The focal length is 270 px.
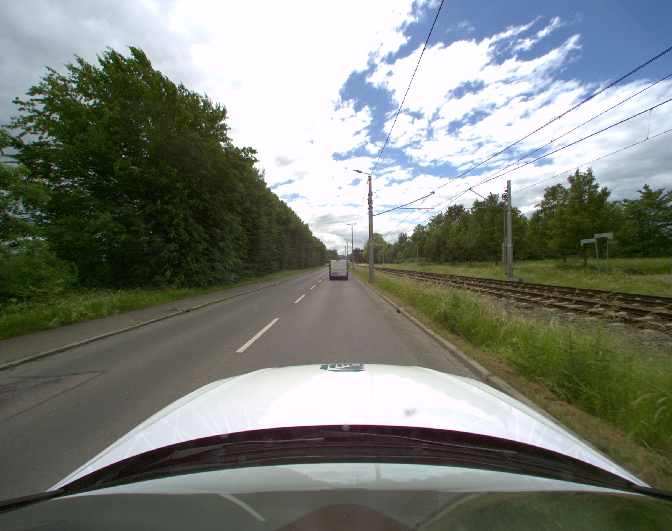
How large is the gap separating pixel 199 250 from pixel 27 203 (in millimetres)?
9536

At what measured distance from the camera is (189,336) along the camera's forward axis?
6042 millimetres

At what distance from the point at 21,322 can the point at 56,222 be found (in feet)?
24.0

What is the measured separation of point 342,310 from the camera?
8833 mm

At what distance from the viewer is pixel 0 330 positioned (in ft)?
19.5

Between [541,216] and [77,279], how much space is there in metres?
46.8

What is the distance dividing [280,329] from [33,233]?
6.44 meters

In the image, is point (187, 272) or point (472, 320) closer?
point (472, 320)

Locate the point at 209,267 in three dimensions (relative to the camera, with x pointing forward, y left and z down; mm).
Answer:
(17826, 8400, 145)

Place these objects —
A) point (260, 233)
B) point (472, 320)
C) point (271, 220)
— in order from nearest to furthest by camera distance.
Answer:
point (472, 320) < point (260, 233) < point (271, 220)

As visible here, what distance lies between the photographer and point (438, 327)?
603 centimetres

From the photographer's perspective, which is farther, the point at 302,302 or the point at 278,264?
the point at 278,264

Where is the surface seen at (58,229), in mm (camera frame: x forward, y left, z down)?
(11167, 11452, -1478)

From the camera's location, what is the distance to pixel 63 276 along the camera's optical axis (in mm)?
9468

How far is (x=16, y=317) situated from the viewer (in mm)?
6220

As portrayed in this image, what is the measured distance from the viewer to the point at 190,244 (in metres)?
15.9

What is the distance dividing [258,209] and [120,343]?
23.0 m

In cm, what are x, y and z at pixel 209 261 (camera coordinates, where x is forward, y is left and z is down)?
(1905, 898, -29)

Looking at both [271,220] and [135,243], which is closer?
[135,243]

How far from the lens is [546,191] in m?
35.8

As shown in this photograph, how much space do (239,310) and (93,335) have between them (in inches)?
153

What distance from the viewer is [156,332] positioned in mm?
6705

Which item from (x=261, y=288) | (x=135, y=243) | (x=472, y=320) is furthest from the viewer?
(x=261, y=288)
